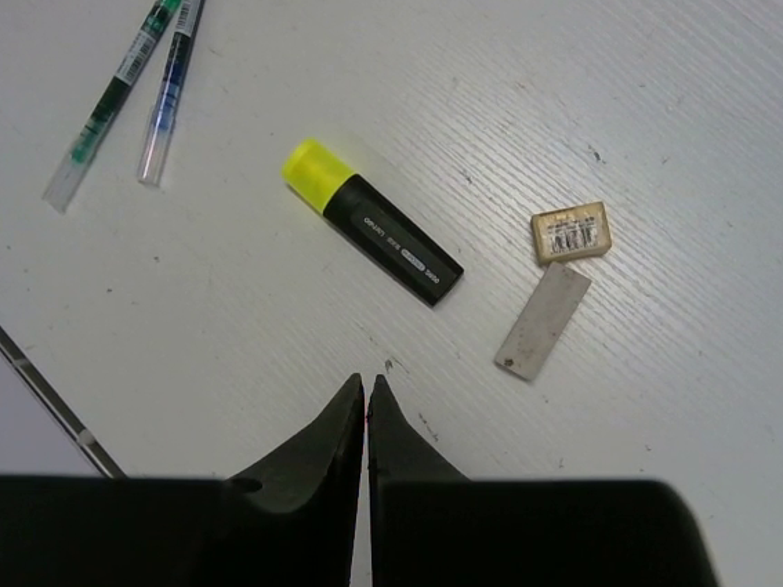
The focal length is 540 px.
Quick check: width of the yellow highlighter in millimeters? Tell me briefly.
Something like 26 millimetres.
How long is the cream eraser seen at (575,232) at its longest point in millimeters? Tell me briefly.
around 33 millimetres
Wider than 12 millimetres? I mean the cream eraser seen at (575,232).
Yes
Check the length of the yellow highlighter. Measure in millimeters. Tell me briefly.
Roughly 105 millimetres at its longest.
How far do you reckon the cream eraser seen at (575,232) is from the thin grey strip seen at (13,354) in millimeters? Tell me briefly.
The distance is about 326 millimetres.
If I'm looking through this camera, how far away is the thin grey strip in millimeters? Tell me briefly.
The camera is 322 millimetres from the thin grey strip.
